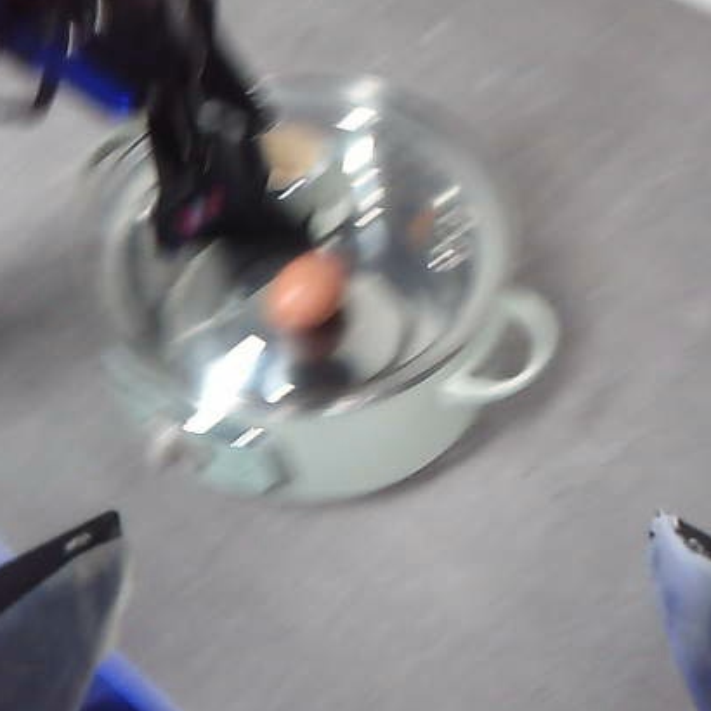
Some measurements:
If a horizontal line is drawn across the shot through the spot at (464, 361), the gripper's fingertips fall below it.
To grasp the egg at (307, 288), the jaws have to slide left.
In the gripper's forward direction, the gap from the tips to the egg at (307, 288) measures 354 mm.
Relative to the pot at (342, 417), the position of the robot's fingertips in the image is lower.
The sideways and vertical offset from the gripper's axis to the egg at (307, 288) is 51 mm left and 49 mm down.
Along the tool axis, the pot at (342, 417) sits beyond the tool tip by 242 mm.
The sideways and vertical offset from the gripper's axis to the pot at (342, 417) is 24 mm left and 86 mm down.
